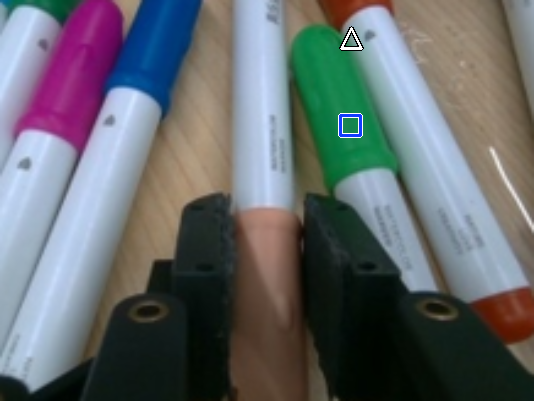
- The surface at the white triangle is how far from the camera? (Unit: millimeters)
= 130
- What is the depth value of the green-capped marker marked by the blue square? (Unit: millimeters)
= 113
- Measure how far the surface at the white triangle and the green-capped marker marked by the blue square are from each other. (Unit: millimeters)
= 31
